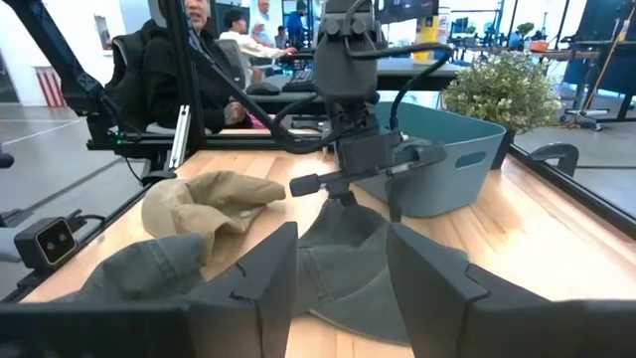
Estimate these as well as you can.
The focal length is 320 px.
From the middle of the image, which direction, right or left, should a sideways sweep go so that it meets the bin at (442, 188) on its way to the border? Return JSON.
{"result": "right"}
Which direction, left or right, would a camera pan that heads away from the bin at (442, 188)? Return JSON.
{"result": "left"}
